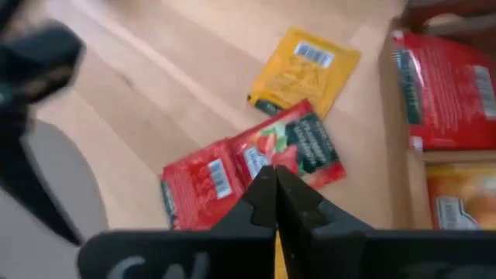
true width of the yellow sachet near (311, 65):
6 cm
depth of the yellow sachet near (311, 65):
20 cm
